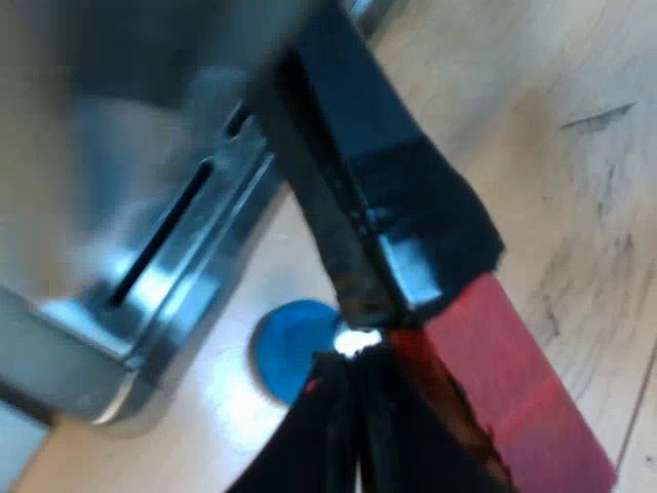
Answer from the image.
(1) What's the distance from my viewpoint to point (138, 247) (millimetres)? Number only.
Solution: 221
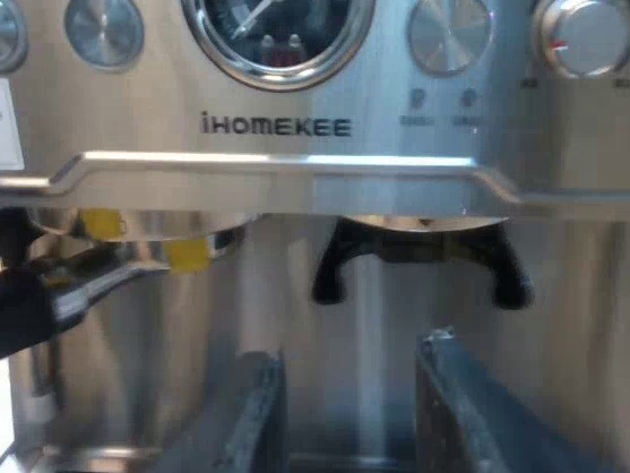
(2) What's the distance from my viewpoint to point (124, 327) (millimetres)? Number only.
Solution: 333
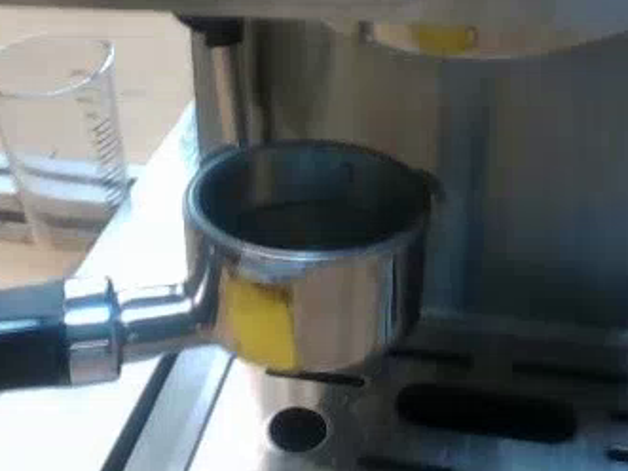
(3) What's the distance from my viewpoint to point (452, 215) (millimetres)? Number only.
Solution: 373
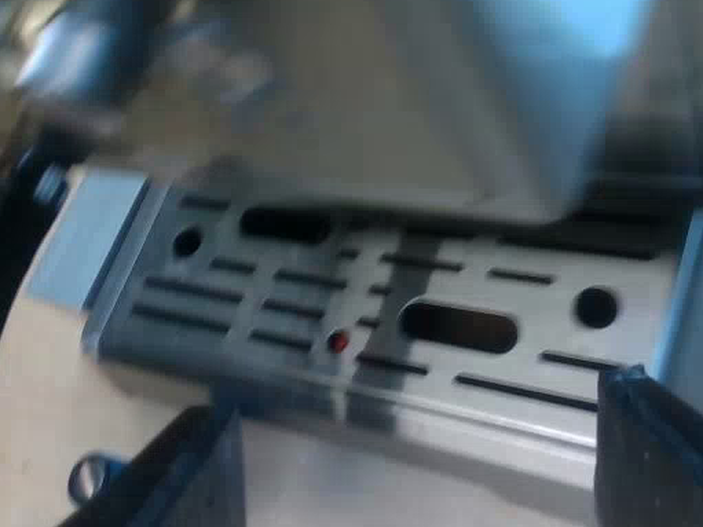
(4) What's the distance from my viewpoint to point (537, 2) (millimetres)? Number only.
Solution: 128
